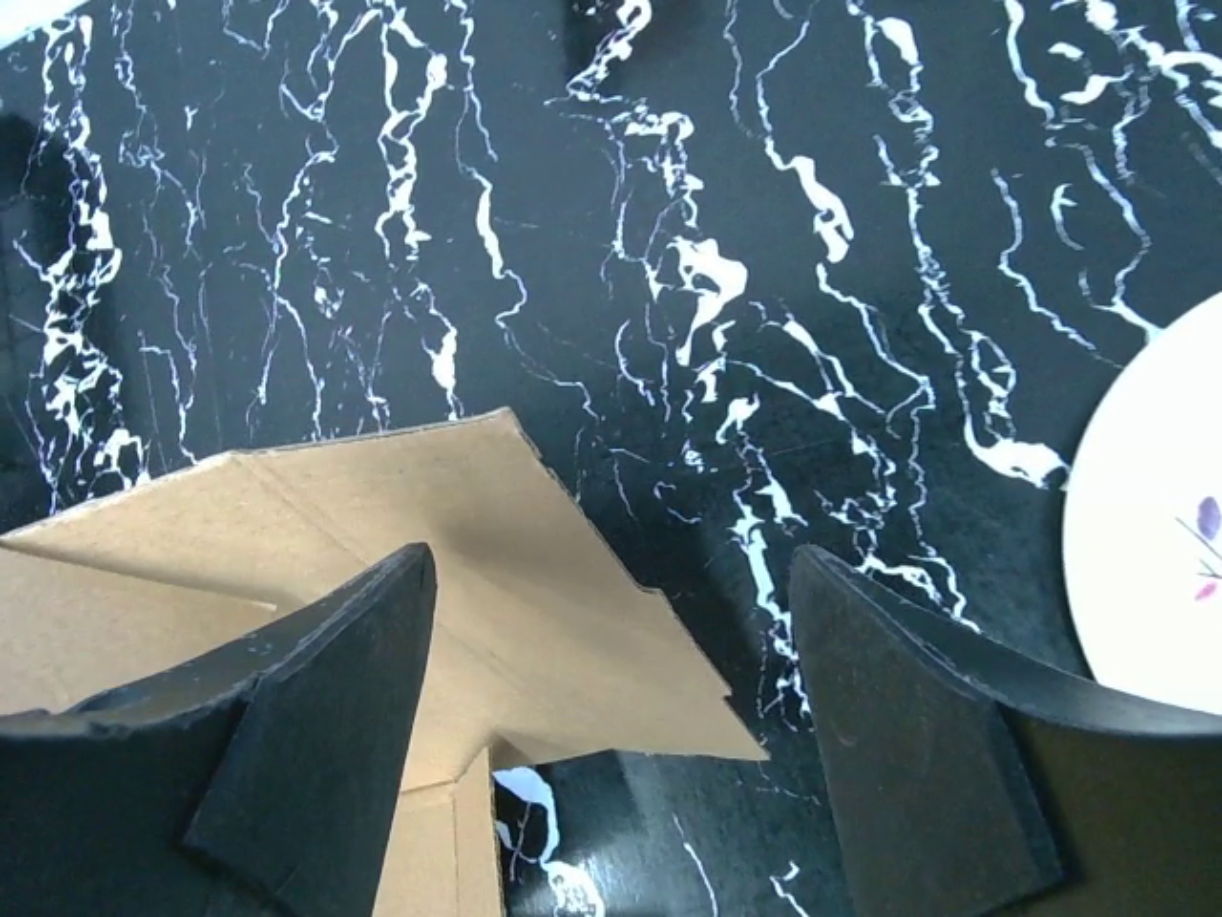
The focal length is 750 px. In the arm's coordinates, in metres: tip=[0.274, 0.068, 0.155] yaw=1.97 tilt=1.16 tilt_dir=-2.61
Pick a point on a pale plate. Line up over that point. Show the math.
Pale plate: at (1165, 516)
Spot straight below the gripper: (635, 574)
Error right in the image: about 0.144 m
Error up in the image: about 0.026 m
Image right, in the arm's axes = (cos(yaw), sin(yaw)) = (cos(1.97), sin(1.97)) = (-0.389, 0.921)
Image up, in the arm's axes = (-sin(yaw), cos(yaw)) = (-0.921, -0.389)
Move = error right * image right + error up * image up = 0.144 * (-0.389, 0.921) + 0.026 * (-0.921, -0.389) = (-0.080, 0.123) m
Target = tip + move = (0.274, 0.068) + (-0.080, 0.123) = (0.194, 0.191) m
Distance to move = sqrt((-0.080)^2 + 0.123^2) = 0.147 m
Lined up to begin with (within 0.02 m)? 0.147 >= 0.02, so no
